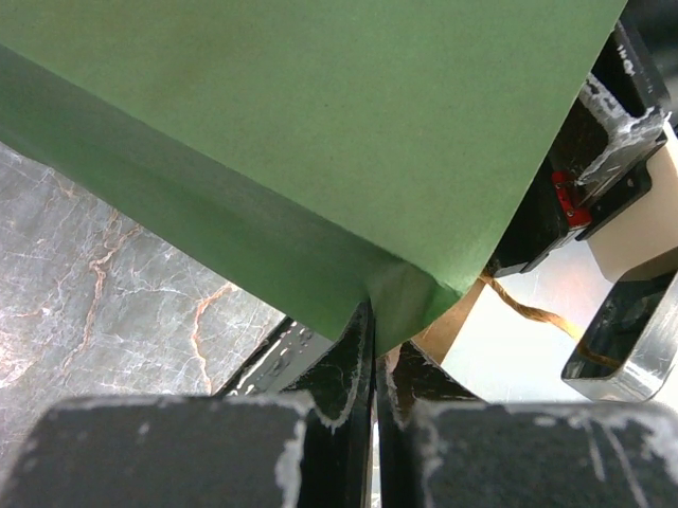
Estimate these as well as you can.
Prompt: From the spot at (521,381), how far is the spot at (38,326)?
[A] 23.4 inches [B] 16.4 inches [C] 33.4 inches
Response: B

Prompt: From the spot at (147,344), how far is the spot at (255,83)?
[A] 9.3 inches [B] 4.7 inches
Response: A

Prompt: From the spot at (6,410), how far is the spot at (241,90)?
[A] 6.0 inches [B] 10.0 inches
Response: B

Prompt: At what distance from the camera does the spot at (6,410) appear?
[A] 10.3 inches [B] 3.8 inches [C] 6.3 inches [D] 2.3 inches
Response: A

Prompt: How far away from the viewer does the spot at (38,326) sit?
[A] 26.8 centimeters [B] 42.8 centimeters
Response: A

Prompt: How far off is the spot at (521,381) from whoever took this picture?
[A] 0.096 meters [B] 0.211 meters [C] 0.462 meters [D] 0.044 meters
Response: C

